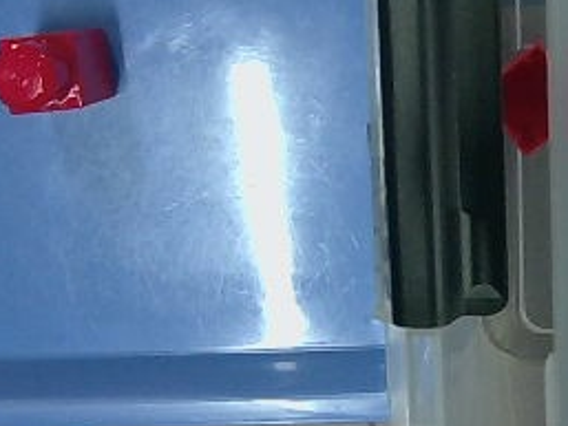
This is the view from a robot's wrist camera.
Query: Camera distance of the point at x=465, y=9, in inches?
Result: 10.3 inches
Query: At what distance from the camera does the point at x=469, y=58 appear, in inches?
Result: 10.4 inches
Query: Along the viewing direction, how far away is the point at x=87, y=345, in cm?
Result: 48.4 centimetres
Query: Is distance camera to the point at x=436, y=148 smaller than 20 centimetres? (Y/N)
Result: N
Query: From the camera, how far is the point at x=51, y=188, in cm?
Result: 47.1 centimetres
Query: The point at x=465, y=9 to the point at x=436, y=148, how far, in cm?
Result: 3.7 centimetres
